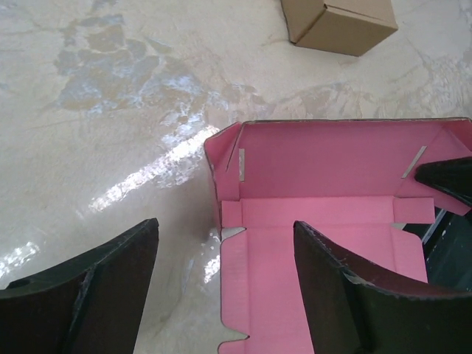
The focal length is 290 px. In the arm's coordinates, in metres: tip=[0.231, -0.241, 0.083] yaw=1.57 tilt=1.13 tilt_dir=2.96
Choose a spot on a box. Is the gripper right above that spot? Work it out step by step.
Box: at (349, 27)
Where the gripper would land: (194, 235)
Error right in the image ≈ 0.133 m
Error up in the image ≈ 0.195 m
Image right, in the arm's axes = (cos(yaw), sin(yaw)) = (cos(1.57), sin(1.57)) = (0.001, 1.000)
Image up, in the arm's axes = (-sin(yaw), cos(yaw)) = (-1.000, 0.001)
Move = error right × image right + error up × image up = 0.133 × (0.001, 1.000) + 0.195 × (-1.000, 0.001) = (-0.195, 0.133) m
Target = tip + move = (0.231, -0.241) + (-0.195, 0.133) = (0.036, -0.108) m
Length of the move = √((-0.195)² + 0.133²) = 0.236 m
Lined up (within 0.02 m)? 0.236 ≥ 0.02, so no
